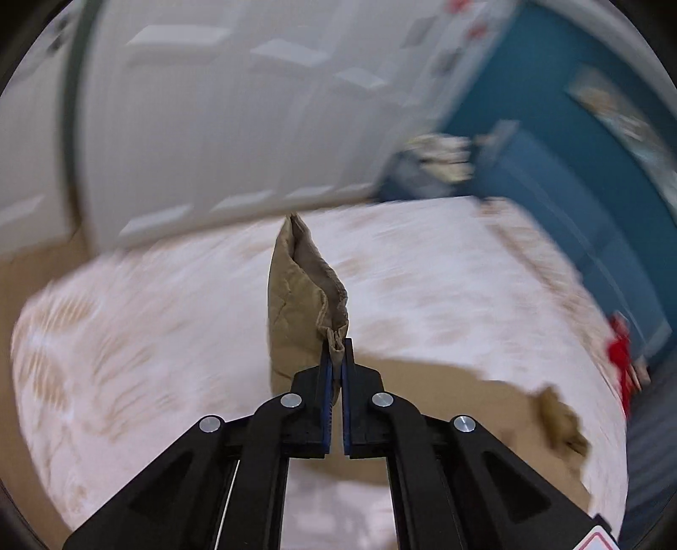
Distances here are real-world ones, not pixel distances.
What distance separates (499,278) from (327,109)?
3.118 feet

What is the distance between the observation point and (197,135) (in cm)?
66.4

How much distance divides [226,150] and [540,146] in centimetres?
171.0

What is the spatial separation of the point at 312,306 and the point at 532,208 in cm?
166.2

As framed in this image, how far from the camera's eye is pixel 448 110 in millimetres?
1500

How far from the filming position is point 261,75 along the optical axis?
63.1 centimetres

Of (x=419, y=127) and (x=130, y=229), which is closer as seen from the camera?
(x=130, y=229)

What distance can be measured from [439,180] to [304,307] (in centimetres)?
160.4

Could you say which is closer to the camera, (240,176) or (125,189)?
(125,189)

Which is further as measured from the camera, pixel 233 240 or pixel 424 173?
pixel 424 173

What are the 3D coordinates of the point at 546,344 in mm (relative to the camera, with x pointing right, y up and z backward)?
(633, -184, -607)

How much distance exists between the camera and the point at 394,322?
386mm

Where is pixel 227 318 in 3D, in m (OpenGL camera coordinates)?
(-0.124, -0.038, -0.271)

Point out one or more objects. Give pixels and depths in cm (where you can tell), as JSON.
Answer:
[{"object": "teal wall", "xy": [550, 126]}, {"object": "bed", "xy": [126, 330], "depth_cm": 19.8}]

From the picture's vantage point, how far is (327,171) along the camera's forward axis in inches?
51.25

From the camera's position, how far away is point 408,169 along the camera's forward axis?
156.4 cm

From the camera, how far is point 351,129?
3.754 feet

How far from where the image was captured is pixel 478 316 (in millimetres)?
515
